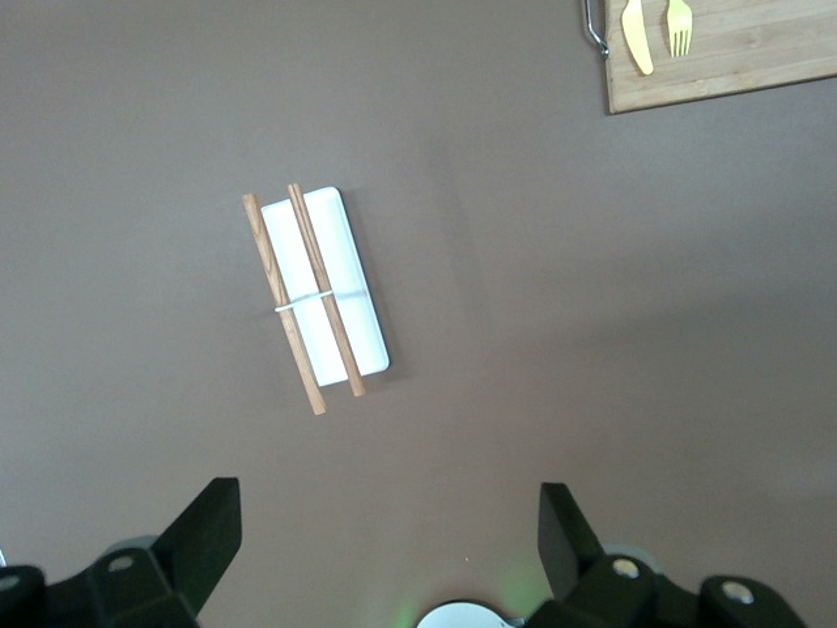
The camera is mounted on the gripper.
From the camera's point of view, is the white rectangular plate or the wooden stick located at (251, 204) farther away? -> The white rectangular plate
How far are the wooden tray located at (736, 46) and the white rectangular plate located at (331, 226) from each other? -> Approximately 511 mm
